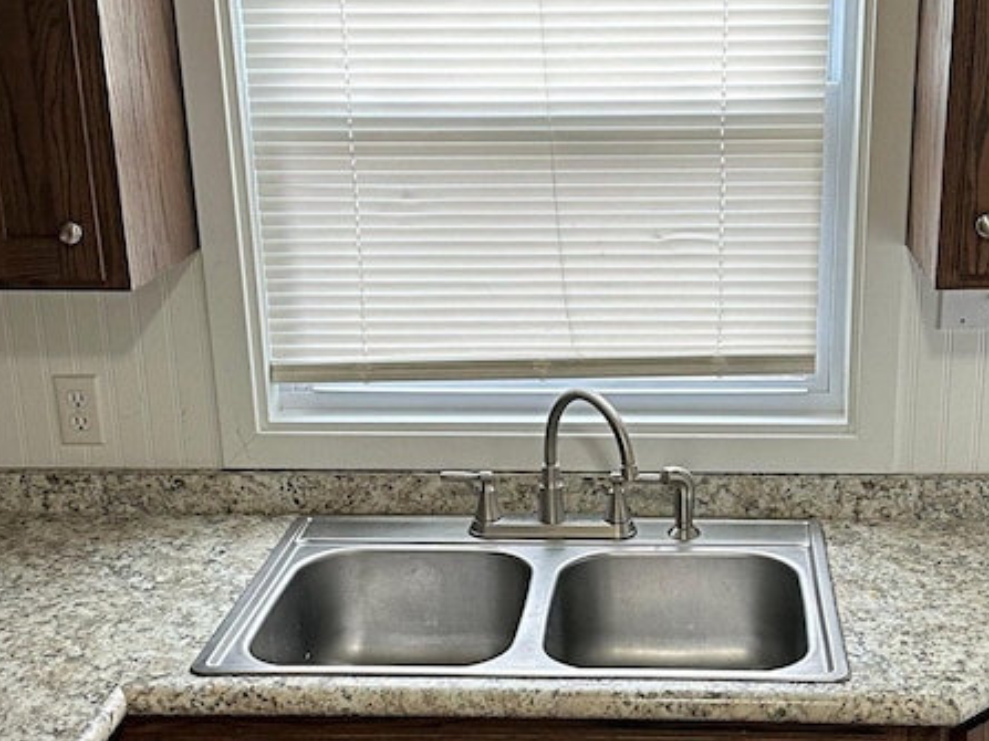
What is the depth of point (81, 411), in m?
2.688
